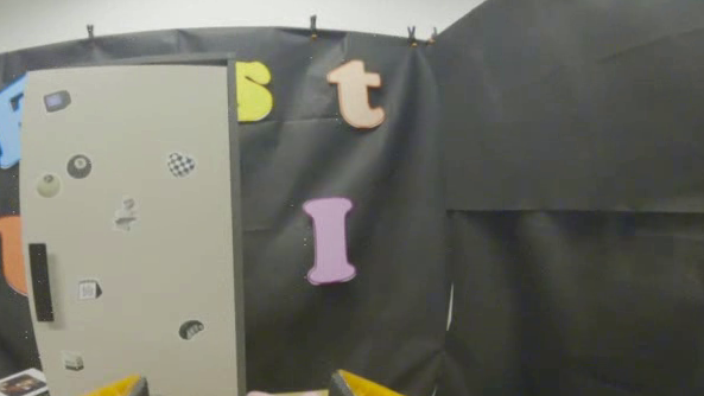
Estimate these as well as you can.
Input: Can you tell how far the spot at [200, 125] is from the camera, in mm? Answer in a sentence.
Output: The depth is 594mm.
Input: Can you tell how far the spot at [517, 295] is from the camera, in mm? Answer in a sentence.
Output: The depth is 1016mm.
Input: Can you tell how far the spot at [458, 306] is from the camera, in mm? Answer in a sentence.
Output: The depth is 1261mm.
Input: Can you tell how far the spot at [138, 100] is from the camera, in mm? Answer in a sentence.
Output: The depth is 536mm.
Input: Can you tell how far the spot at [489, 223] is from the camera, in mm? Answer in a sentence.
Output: The depth is 1146mm.
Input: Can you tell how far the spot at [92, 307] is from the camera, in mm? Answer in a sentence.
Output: The depth is 495mm.
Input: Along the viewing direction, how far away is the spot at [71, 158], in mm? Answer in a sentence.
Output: I'd estimate 481mm.
